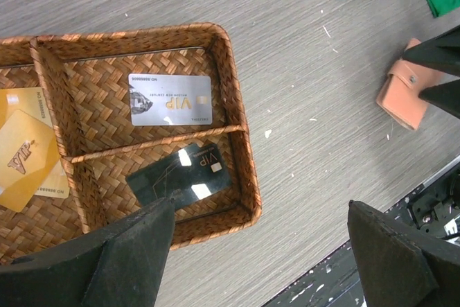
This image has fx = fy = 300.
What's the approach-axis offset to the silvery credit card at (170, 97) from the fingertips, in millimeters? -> 186 millimeters
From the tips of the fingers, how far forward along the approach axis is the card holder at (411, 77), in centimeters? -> 27.1 centimeters
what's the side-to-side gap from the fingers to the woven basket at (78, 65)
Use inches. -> Left 7.2 inches
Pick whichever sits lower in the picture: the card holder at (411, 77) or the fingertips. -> The fingertips
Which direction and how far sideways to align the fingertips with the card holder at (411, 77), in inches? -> Right 7.9 inches
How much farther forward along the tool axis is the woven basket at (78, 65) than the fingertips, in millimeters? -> 187 millimeters
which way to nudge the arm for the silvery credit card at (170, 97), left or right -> Left
